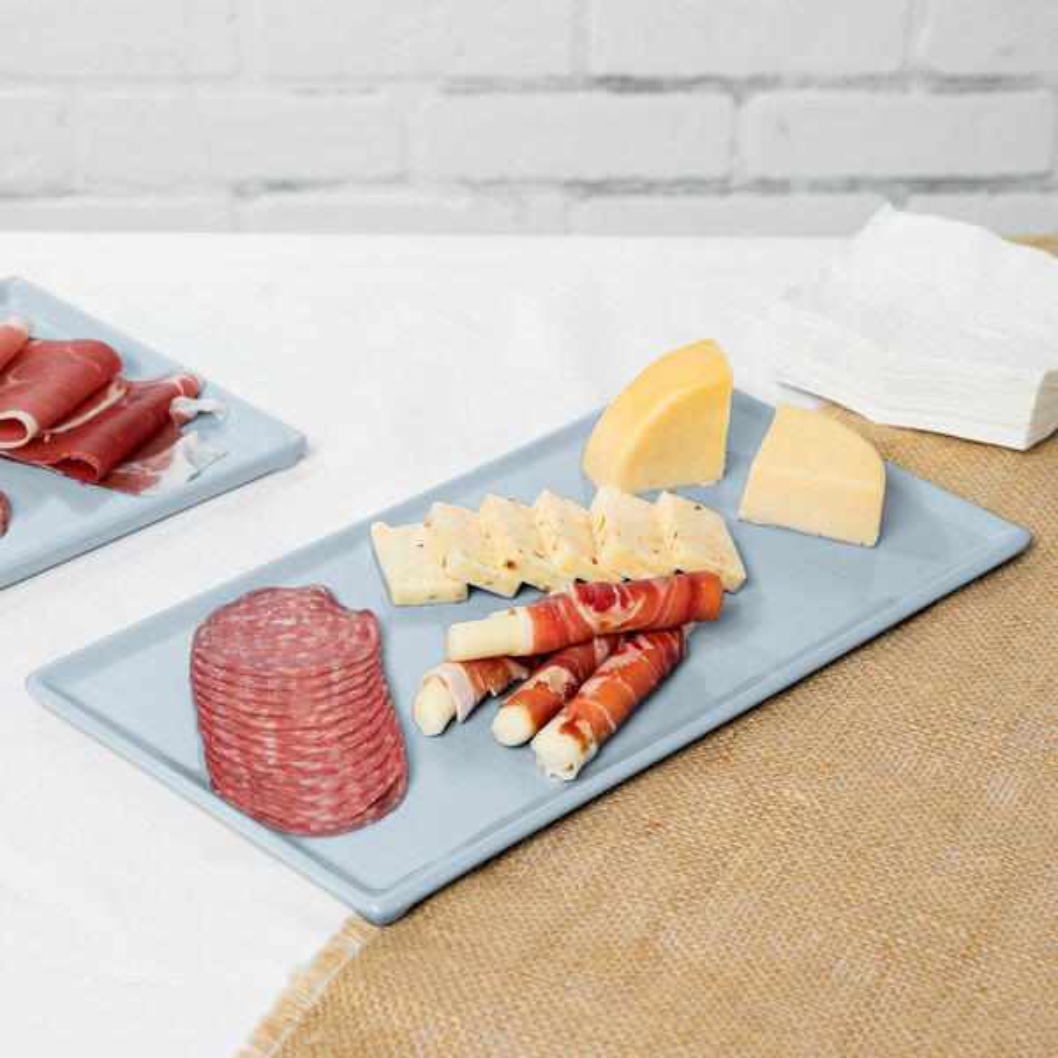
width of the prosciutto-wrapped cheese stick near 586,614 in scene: 2.2 centimeters
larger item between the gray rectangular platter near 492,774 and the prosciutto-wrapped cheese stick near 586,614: The gray rectangular platter
